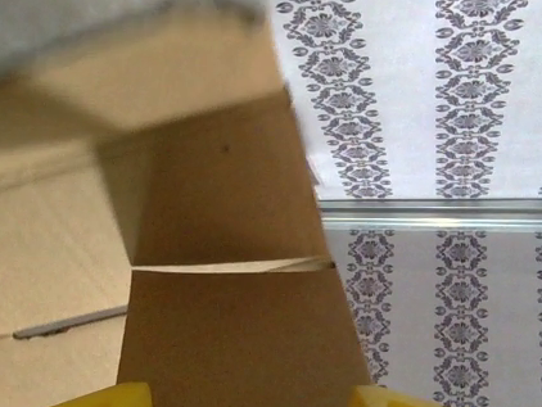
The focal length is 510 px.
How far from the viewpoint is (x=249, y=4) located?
0.451 m

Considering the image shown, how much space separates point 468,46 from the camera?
47.8 cm

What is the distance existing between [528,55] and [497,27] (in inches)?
2.07

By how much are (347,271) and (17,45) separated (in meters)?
0.656

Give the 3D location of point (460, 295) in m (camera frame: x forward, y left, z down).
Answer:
(0.742, -0.275, 0.135)

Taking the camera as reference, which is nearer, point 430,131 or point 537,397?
point 430,131

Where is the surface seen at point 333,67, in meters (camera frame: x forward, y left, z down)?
(0.522, -0.063, -0.138)

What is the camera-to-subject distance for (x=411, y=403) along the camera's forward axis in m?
0.081

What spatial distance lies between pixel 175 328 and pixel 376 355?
0.689 m

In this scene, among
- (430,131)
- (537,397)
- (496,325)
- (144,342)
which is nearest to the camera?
(144,342)

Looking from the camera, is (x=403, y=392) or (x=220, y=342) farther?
(x=403, y=392)

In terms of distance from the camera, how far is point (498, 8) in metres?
0.433

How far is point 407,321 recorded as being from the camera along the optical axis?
74.8 cm

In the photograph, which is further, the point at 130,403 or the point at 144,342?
the point at 144,342

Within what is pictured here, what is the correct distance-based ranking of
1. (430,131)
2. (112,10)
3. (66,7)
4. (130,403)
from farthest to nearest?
(430,131) → (112,10) → (66,7) → (130,403)

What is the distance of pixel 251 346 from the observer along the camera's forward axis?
0.330 ft

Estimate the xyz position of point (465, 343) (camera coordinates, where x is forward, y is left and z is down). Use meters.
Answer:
(0.714, -0.273, 0.197)

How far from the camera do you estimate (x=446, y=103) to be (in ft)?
1.840

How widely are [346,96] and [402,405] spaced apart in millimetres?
513

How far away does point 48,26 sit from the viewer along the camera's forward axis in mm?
232

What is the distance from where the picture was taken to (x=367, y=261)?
2.630 ft

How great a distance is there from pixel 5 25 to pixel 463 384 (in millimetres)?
692

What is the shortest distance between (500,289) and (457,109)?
0.303m
